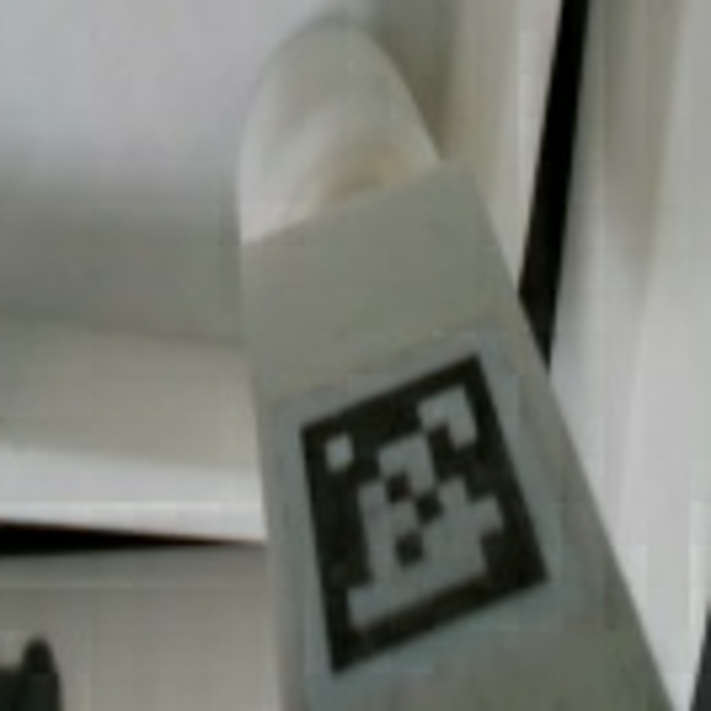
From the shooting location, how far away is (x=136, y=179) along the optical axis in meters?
0.142

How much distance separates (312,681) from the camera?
0.074 metres

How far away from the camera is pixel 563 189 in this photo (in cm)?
15.5

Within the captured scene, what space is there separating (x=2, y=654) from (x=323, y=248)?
76mm

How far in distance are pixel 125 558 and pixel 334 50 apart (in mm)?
66

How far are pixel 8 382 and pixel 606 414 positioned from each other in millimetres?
97

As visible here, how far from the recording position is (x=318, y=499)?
0.277ft

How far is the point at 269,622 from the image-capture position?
151 millimetres

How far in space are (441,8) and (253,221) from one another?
1.64 inches

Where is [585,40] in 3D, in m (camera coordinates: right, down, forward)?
(0.040, -0.031, 0.147)

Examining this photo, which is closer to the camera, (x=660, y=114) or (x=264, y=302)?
(x=264, y=302)

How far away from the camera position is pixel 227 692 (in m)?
0.144

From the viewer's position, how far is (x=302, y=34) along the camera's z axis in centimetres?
14.0

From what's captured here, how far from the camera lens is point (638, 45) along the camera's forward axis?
13.1 centimetres

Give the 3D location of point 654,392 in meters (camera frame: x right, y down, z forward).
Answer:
(0.049, 0.003, 0.139)

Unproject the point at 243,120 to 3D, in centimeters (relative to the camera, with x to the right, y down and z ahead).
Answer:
(-1.9, -2.3, 14.3)

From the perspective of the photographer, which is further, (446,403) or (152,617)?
(152,617)

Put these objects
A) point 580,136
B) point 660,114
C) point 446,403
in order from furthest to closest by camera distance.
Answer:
point 580,136, point 660,114, point 446,403

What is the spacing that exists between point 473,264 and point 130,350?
71mm

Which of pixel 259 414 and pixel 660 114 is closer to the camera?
pixel 259 414

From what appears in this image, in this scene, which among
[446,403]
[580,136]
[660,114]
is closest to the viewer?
[446,403]

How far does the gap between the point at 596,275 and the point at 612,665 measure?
79 mm

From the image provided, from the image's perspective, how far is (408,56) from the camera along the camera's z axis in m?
0.144
